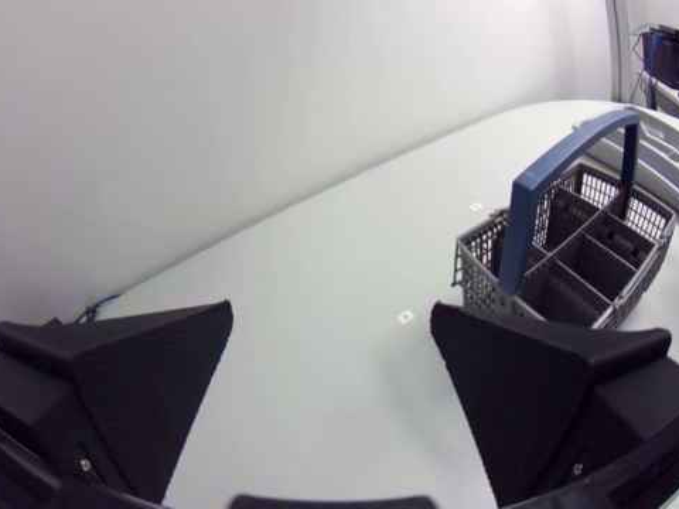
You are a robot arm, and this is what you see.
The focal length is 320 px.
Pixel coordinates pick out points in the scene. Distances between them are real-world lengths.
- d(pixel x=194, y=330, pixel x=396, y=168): 61.9 centimetres
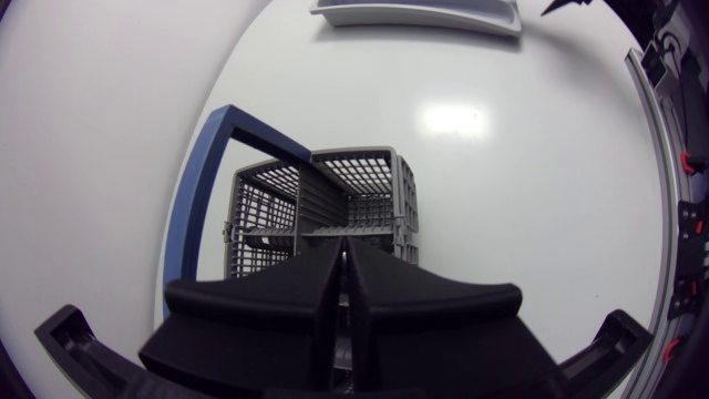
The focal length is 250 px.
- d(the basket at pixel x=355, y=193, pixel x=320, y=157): 8.2 centimetres
